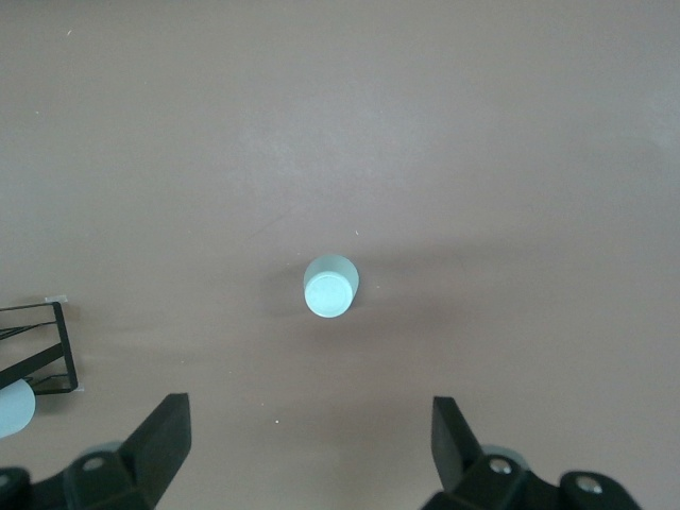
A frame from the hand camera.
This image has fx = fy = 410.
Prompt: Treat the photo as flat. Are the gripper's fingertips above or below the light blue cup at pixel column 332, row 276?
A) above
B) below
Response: B) below

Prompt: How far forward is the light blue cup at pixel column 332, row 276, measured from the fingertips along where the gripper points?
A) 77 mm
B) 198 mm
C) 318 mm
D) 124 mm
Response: C) 318 mm

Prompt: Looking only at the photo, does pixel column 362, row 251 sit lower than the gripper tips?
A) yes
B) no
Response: B) no

